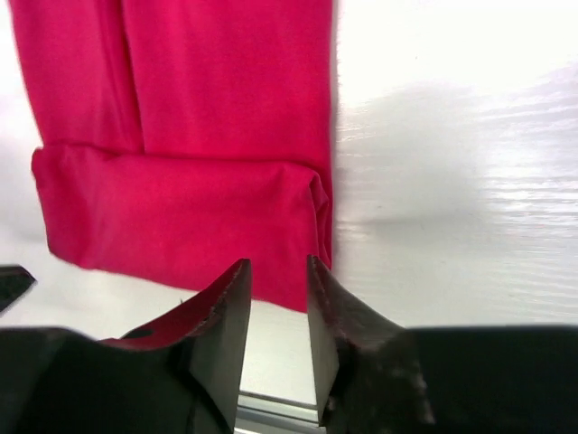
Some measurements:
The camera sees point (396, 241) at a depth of 0.186 m.
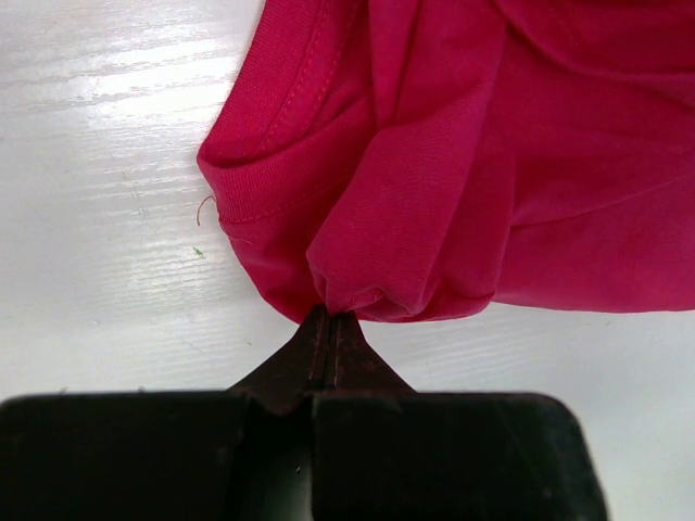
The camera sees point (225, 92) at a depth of 0.135 m.
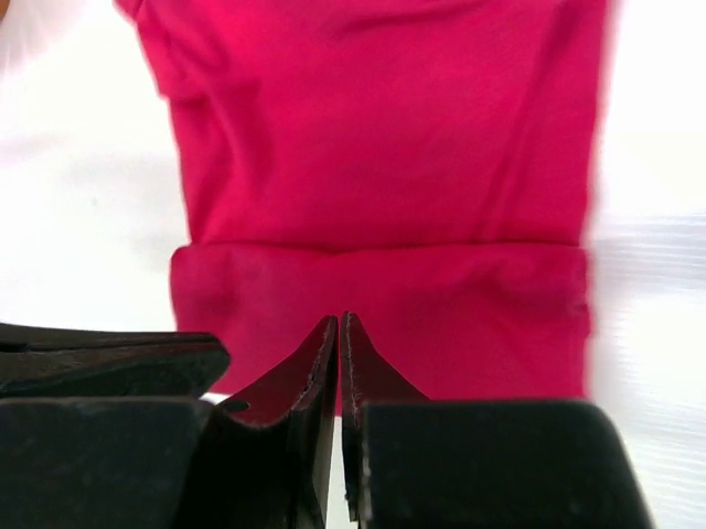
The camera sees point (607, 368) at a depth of 0.193 m.
